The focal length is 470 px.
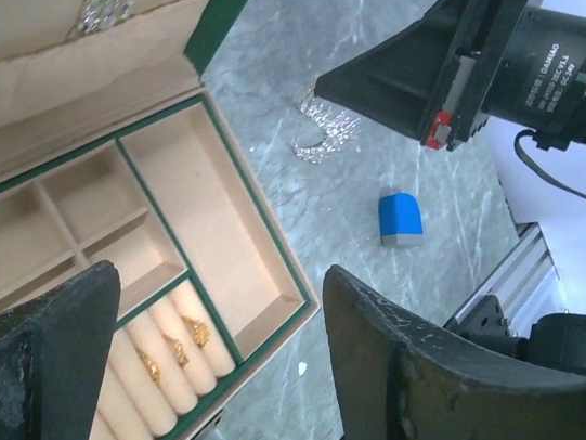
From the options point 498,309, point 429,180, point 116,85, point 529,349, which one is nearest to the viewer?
point 116,85

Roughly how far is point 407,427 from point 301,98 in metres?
0.382

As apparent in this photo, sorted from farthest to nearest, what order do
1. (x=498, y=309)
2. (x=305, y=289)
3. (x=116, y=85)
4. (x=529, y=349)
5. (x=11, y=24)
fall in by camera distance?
1. (x=498, y=309)
2. (x=529, y=349)
3. (x=305, y=289)
4. (x=116, y=85)
5. (x=11, y=24)

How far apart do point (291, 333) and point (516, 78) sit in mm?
189

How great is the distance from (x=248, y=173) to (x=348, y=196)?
0.575 feet

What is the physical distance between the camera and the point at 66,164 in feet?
0.735

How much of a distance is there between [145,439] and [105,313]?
0.451ft

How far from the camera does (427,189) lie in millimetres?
545

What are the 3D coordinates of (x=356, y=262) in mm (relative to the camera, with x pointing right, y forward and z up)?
(58, 446, -40)

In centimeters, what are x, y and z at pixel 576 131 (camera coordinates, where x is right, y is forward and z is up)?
(13.7, 24.4, 4.3)

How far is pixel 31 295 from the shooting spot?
0.217 m

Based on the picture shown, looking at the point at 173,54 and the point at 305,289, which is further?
the point at 305,289

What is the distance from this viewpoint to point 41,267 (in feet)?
0.707

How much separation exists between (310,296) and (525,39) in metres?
0.189

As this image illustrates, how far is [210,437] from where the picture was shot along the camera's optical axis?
1.042 feet

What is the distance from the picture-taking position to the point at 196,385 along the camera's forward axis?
25.7 centimetres

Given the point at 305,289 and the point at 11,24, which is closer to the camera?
the point at 11,24

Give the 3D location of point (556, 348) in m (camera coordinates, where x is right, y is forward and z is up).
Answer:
(0.227, 0.433, -0.111)

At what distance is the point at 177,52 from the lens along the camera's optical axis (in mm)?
270

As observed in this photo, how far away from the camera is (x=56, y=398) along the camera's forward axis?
0.094 meters

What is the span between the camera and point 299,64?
43.5 centimetres

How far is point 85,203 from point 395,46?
197mm

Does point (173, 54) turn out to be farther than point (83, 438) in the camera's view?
Yes
